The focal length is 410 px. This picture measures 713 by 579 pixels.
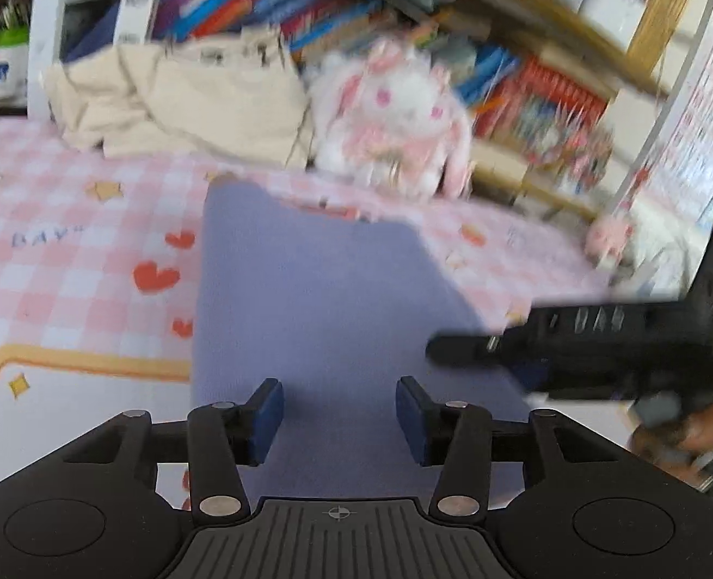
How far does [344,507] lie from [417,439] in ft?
0.17

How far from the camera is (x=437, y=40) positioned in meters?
0.49

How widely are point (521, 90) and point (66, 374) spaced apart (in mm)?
658

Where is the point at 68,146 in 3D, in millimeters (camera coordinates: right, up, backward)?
(-306, 154, -335)

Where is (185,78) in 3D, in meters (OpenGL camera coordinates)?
(-0.190, 0.238, -0.384)

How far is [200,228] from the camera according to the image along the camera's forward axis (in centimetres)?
31.2

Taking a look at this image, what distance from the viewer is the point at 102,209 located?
0.939 ft

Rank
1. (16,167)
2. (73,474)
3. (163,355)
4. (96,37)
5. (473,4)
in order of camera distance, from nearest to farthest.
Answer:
(73,474)
(163,355)
(16,167)
(96,37)
(473,4)

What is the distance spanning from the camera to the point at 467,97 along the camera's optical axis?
0.55 meters

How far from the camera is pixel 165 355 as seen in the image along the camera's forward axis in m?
0.21

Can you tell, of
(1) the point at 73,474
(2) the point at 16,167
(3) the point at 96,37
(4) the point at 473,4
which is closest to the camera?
(1) the point at 73,474

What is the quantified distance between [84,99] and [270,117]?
218 millimetres

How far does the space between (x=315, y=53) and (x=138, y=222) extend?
33.7cm

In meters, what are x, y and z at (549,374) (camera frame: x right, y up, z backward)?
(0.084, -0.037, -0.160)

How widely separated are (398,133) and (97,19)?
0.46m

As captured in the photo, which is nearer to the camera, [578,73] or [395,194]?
[395,194]

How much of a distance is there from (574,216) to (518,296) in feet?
1.16

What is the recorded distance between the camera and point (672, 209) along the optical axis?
1054 mm

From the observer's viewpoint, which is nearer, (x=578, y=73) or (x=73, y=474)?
(x=73, y=474)

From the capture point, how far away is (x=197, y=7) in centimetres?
39.7

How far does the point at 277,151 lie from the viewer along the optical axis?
42.0 cm

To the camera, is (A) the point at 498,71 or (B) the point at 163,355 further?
(A) the point at 498,71

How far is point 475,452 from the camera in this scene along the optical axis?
78 mm
